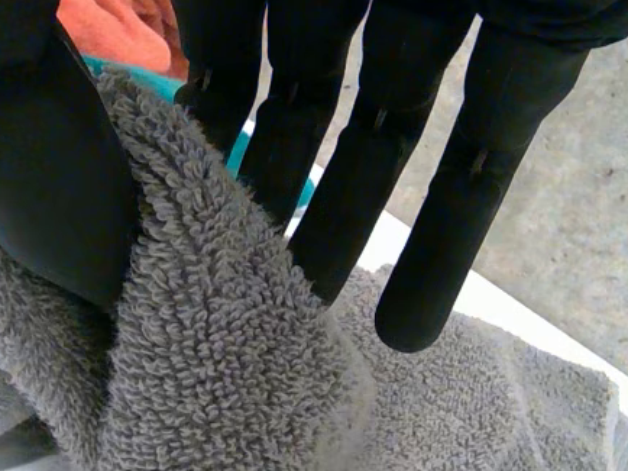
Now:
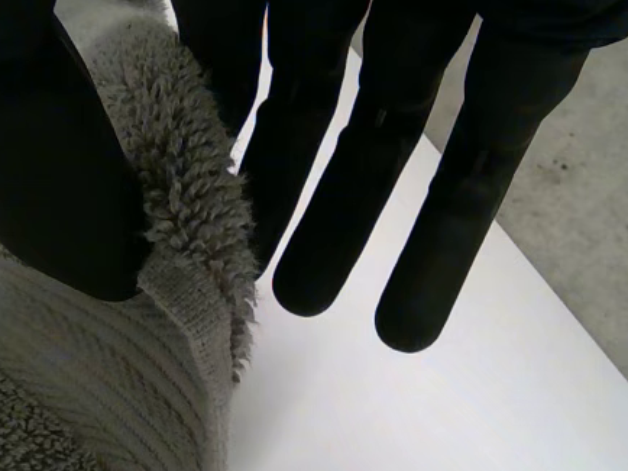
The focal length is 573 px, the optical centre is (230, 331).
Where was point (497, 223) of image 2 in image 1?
[611, 366]
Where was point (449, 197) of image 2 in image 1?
on the gripper
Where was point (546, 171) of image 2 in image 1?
out of view
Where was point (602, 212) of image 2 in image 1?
out of view
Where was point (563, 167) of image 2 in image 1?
out of view
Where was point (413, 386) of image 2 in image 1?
out of view
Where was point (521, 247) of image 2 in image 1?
out of view
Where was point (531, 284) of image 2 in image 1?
out of view
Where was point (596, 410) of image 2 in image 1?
out of view
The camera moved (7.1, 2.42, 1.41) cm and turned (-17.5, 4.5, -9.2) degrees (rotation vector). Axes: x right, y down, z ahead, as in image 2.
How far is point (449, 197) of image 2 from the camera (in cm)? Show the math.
In image 1: it moves with the camera, so can't triangulate
Estimated depth ~ 11.8 cm
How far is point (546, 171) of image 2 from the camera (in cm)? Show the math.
In image 1: out of view, so can't triangulate
Estimated depth ~ 54.2 cm
